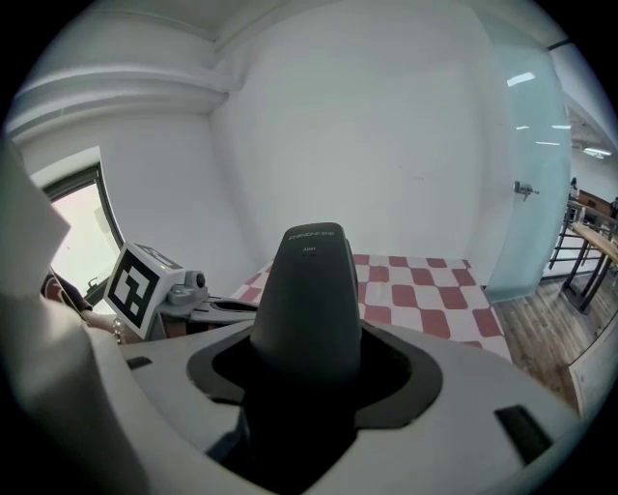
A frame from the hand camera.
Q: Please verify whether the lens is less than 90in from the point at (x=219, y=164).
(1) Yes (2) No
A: 1
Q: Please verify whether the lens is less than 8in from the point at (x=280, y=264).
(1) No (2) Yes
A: 2
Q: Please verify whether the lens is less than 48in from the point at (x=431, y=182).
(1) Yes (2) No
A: 1
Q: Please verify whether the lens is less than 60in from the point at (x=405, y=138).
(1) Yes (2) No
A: 1
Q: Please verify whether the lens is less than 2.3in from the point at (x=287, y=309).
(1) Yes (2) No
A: 2
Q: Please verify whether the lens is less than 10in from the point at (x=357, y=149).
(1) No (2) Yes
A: 1
